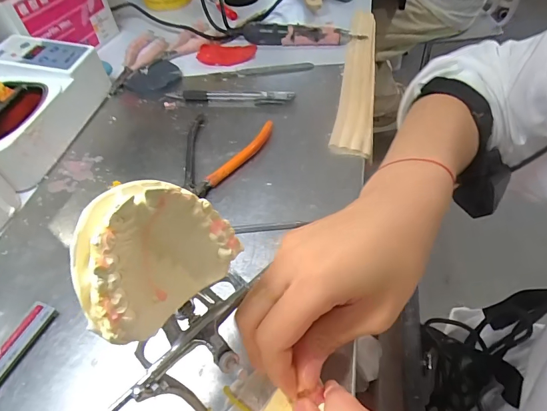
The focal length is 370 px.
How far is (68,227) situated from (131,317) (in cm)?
23.4

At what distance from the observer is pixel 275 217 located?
0.327 meters

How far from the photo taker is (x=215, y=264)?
0.565 ft

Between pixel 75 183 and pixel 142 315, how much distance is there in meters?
0.275

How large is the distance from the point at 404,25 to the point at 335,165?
866mm

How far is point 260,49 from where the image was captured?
0.518 meters

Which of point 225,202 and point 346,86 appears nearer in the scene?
point 225,202

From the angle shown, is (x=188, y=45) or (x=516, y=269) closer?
(x=188, y=45)

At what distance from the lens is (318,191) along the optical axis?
34.6cm

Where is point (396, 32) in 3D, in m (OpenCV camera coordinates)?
(0.346, -0.485, 1.035)

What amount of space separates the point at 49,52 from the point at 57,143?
0.386 ft

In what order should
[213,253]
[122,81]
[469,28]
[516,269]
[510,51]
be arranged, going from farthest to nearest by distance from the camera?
[469,28], [516,269], [122,81], [510,51], [213,253]

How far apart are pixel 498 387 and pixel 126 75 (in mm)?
576

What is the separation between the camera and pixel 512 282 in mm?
953

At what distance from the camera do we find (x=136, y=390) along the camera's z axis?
18.2 cm

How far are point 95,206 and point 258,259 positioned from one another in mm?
173

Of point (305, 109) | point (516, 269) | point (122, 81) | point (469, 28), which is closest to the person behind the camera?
point (305, 109)

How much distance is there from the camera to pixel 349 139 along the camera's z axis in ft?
1.226

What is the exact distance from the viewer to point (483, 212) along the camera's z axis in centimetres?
31.1

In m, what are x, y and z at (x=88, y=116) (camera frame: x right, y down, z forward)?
(-0.217, -0.104, 0.434)

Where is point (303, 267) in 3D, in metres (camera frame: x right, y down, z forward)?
(0.015, 0.031, 0.181)

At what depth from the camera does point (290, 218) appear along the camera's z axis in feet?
1.067

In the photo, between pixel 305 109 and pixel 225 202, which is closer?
pixel 225 202
